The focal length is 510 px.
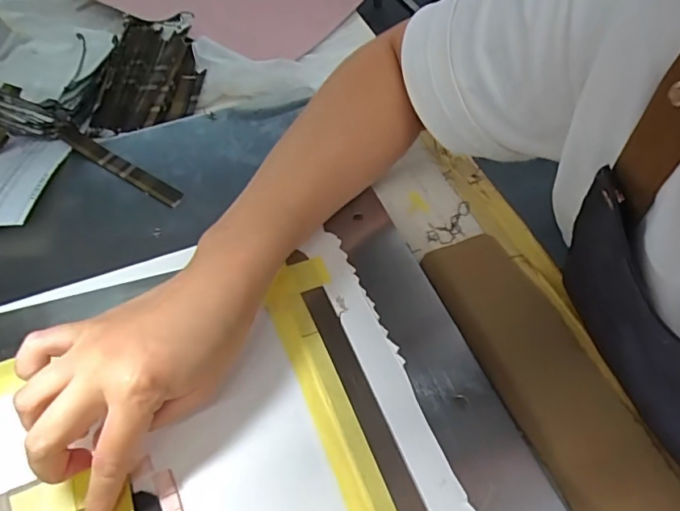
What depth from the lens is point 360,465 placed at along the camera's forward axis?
29.4 cm

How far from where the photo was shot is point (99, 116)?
1.519 ft

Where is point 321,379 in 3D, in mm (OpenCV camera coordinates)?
(-12, 79, 324)

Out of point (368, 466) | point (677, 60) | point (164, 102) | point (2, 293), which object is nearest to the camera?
point (677, 60)

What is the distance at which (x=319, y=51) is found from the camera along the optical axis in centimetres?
54.7

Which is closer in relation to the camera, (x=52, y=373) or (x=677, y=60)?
(x=677, y=60)

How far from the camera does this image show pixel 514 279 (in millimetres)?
394

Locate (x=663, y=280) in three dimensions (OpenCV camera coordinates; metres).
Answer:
(0.162, 0.012, 0.253)

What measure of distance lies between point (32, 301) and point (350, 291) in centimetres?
22.2

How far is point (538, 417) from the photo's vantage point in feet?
1.08

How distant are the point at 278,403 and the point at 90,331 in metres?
0.12

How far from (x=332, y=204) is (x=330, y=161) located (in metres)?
0.04

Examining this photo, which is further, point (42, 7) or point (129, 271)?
point (42, 7)

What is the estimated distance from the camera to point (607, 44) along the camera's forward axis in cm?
25.4

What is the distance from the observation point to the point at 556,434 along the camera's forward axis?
322 mm

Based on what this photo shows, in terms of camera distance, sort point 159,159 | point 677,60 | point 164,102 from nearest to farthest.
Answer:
point 677,60
point 159,159
point 164,102

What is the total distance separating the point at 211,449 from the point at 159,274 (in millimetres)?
133

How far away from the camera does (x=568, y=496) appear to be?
305mm

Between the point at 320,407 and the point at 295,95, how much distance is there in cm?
31.1

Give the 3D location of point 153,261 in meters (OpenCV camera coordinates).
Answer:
(-0.137, 0.004, 0.371)

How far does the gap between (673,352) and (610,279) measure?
5.6 cm

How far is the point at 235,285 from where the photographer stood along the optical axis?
292mm

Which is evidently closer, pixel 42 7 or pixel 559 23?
pixel 559 23
